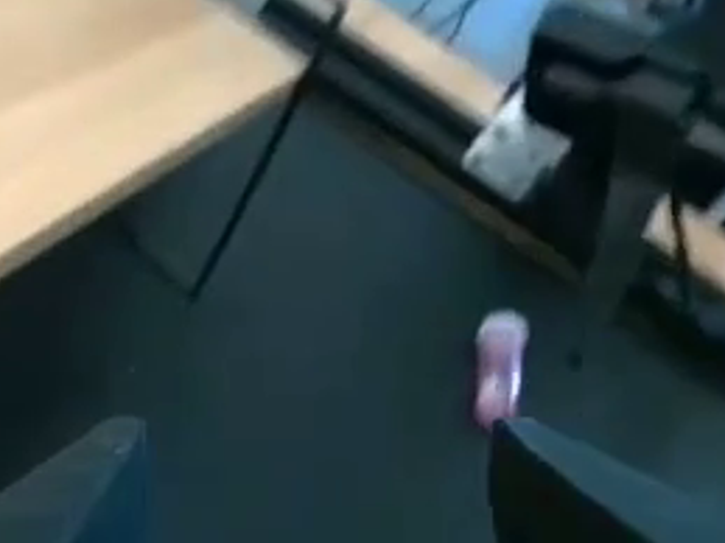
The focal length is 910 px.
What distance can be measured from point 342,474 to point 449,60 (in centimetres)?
45.1

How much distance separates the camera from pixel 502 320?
0.556m

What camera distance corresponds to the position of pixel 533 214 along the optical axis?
2.169 feet

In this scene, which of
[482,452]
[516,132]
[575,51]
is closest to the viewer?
[575,51]

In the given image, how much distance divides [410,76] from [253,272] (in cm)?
27.5

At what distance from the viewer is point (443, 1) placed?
2998 mm

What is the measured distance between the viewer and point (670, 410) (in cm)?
60.3

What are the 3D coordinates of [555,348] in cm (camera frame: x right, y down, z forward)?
(11.9, 4.9, 59.4)

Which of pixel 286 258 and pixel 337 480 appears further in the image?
pixel 286 258

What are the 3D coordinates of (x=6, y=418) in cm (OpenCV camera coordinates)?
(-15.9, 6.6, 38.5)

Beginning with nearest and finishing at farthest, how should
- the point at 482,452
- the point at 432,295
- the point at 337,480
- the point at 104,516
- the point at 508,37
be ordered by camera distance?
the point at 104,516 < the point at 337,480 < the point at 482,452 < the point at 432,295 < the point at 508,37

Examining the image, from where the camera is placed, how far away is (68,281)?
0.454 m

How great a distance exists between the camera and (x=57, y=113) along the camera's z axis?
0.312m

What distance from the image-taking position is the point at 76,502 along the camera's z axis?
0.075 meters

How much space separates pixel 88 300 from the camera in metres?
0.451

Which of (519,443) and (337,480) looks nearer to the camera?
(519,443)

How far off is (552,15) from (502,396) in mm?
275

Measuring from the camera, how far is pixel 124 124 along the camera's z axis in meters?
0.324

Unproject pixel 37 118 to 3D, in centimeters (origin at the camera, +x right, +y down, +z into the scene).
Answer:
(-11.3, -5.3, 30.5)

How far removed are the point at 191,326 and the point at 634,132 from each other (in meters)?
0.258

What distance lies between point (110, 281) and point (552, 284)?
31.4cm

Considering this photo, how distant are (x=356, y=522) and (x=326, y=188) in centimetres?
24.3

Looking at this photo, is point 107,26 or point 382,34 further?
point 382,34
